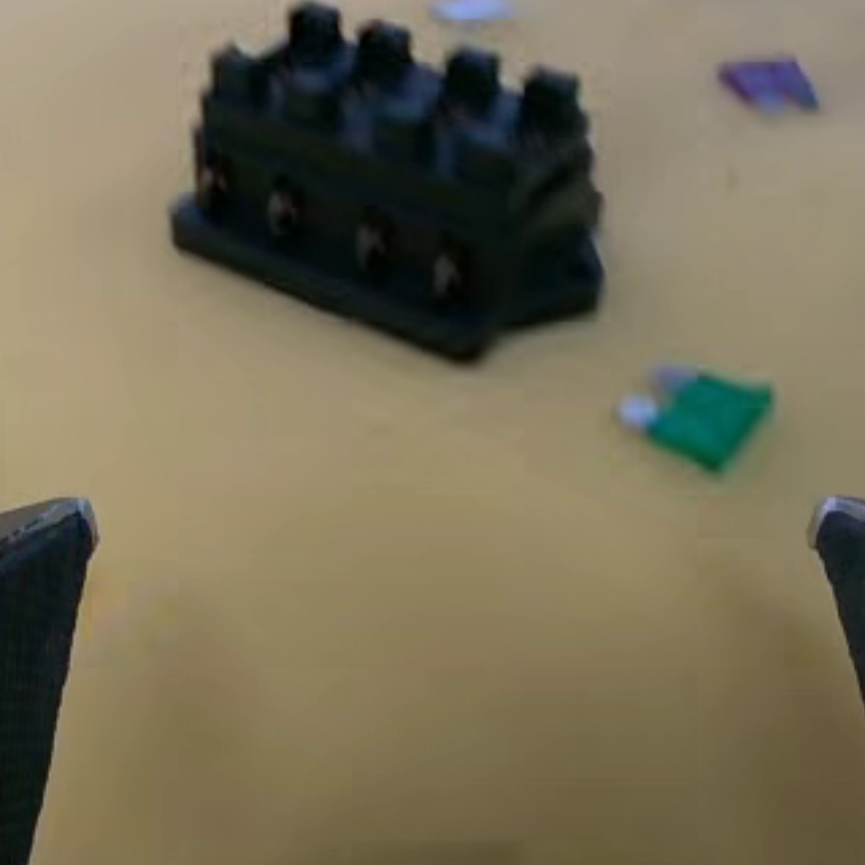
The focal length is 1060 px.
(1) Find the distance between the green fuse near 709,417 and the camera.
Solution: 0.168 m
